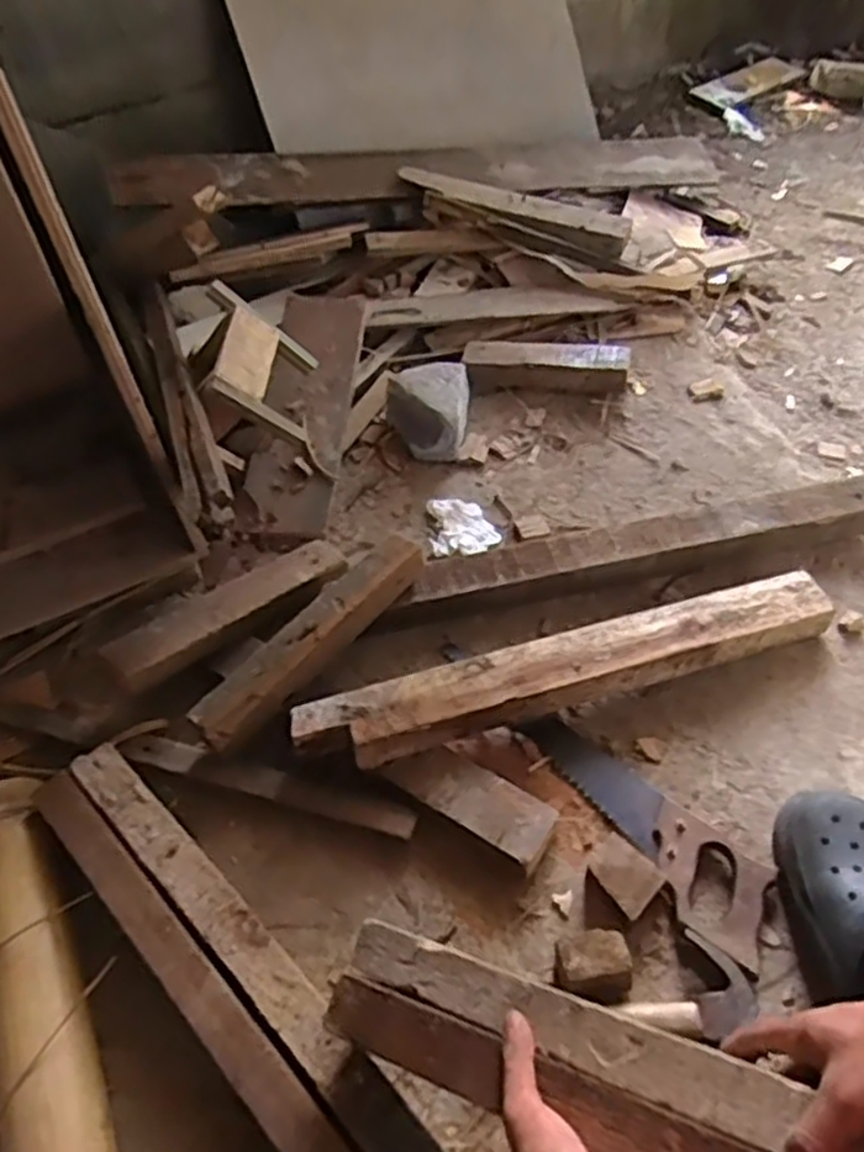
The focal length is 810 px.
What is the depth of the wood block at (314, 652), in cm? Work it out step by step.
Endpoints: (204, 738), (415, 542)
Physical span ≈ 30.3 cm
Apparent span = √((415 − 204)² + (738 − 542)²) = 288 px
Distance = focal length × physical span ÷ apparent span = 810 × 30.3 ÷ 288 = 85.2 cm
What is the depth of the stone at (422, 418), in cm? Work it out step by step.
Endpoints: (431, 362), (431, 462)
Physical span ≈ 13.7 cm
Apparent span = 462 − 362 = 100 px
Distance = focal length × physical span ÷ apparent span = 810 × 13.7 ÷ 100 = 111.0 cm
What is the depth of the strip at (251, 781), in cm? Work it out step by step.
Endpoints: (122, 744), (415, 825)
Physical span ≈ 30.5 cm
Apparent span = √((415 − 122)² + (825 − 744)²) = 304 px
Distance = focal length × physical span ÷ apparent span = 810 × 30.5 ÷ 304 = 81.3 cm
